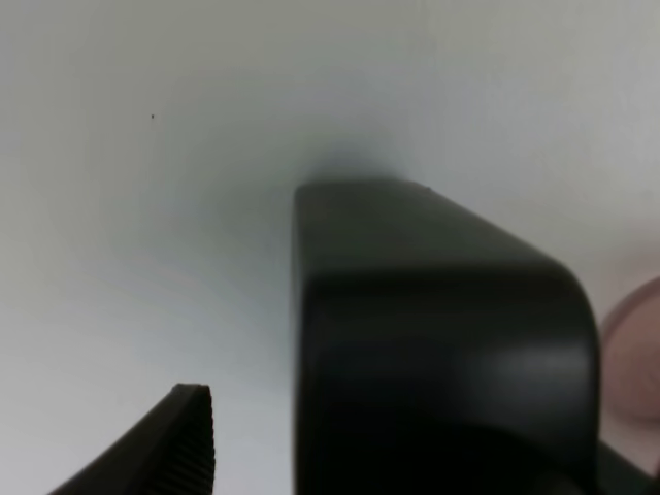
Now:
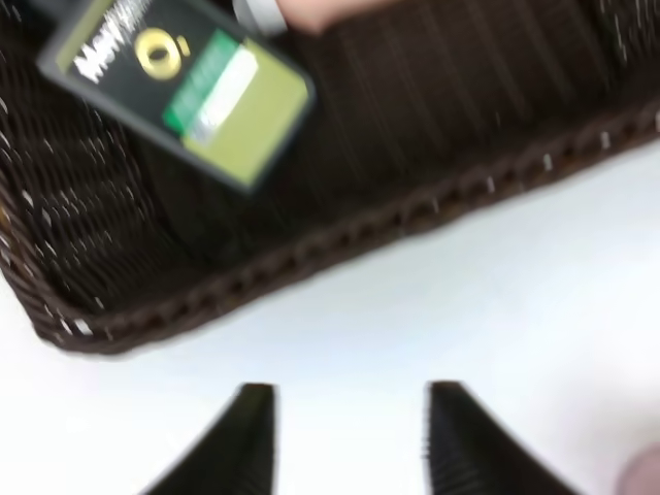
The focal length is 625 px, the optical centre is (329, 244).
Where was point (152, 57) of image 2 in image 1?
out of view
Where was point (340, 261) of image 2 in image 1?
out of view
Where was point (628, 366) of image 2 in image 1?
[630, 138]
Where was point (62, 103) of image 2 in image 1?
out of view
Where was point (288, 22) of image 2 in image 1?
out of view
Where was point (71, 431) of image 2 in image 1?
out of view
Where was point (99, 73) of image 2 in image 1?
out of view
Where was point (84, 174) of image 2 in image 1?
out of view
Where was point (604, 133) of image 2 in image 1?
out of view
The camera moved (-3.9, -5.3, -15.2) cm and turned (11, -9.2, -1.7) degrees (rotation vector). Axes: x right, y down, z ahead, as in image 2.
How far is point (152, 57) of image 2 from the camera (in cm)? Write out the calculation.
Same point in image 1: out of view, so can't triangulate
Depth ≈ 25.1 cm
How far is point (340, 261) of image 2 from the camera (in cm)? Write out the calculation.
Same point in image 1: out of view, so can't triangulate
Depth ≈ 21.7 cm
